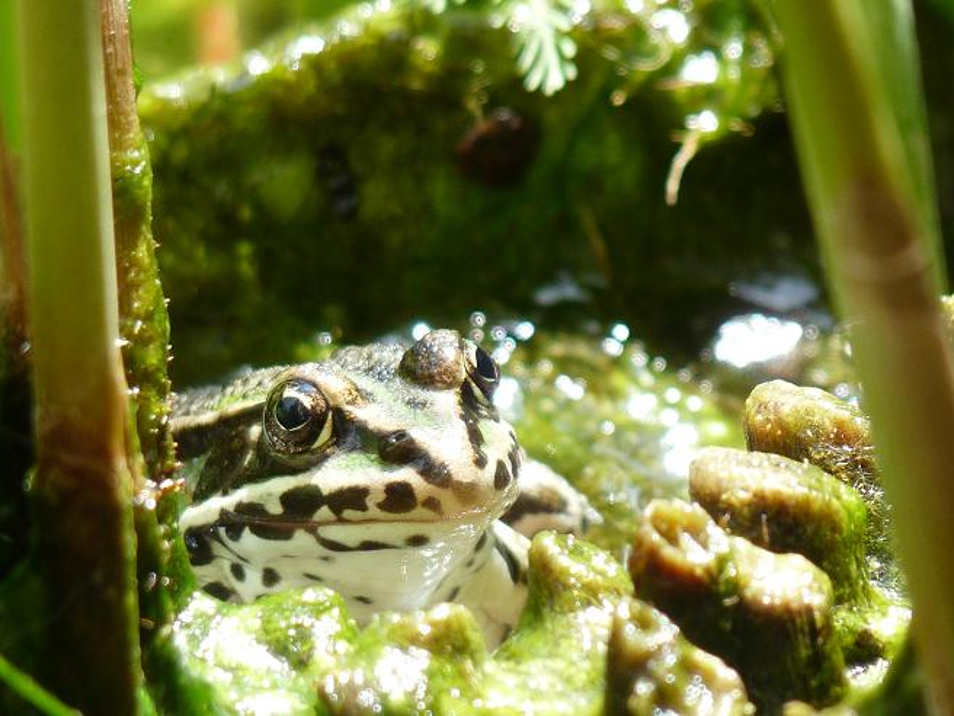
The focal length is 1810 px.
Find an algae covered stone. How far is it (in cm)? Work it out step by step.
Pixel: (787, 511)
Opposite edges: (695, 459), (864, 556)
Span in pixels = √((864 - 695)² + (556 - 459)²) = 195 px
Physical span ≈ 1.9 cm
Depth = focal length × physical span / span in pixels = 1810 × 1.9 / 195 = 17.6 cm
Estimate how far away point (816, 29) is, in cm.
13.4
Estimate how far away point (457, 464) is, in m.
0.22
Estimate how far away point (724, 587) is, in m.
0.17
